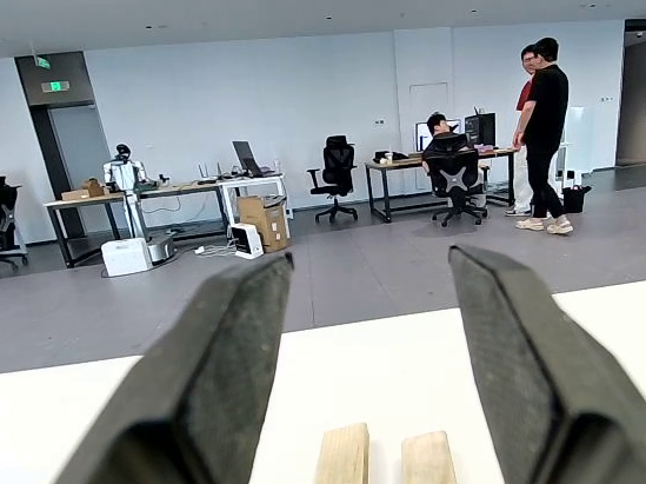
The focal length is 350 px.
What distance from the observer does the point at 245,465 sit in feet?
0.23

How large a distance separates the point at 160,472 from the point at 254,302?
3.2cm

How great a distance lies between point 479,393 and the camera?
3.20 inches

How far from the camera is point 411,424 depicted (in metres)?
0.28

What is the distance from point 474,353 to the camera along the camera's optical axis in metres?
0.08

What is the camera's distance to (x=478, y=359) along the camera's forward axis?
0.08 metres

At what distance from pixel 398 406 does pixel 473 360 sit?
25.6cm

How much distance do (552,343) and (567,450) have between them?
1.6 centimetres

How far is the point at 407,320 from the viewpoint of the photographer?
0.45 m

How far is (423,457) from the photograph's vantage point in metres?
0.23

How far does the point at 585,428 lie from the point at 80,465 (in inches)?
2.77

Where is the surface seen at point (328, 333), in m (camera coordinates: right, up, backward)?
(0.008, -0.112, -0.433)

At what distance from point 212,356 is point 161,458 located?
0.01m

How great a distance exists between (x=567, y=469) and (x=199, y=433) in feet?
0.19

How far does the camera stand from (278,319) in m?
0.09

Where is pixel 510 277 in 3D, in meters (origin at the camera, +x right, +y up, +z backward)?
(0.037, -0.007, -0.068)

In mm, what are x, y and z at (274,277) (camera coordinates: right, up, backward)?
(-12, -9, -87)

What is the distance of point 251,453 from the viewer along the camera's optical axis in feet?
0.24
